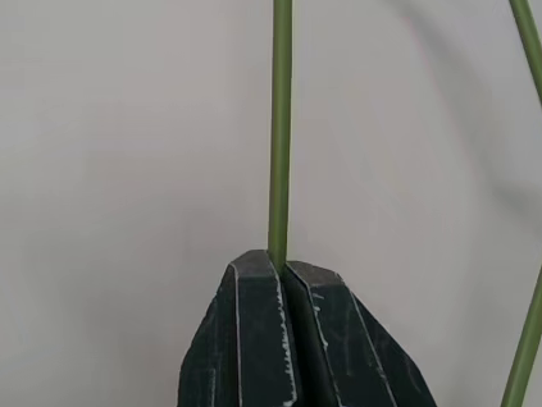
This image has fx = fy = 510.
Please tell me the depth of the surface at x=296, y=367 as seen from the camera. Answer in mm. About 63 millimetres.
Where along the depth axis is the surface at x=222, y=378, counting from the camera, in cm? Around 6.2 centimetres.
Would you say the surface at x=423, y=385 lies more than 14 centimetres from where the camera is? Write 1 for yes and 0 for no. 0
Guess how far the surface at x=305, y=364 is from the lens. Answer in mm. Depth: 66 millimetres.
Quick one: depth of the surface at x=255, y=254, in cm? 8.9 centimetres from the camera.
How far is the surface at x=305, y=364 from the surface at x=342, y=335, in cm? My estimate is 0.6 centimetres.
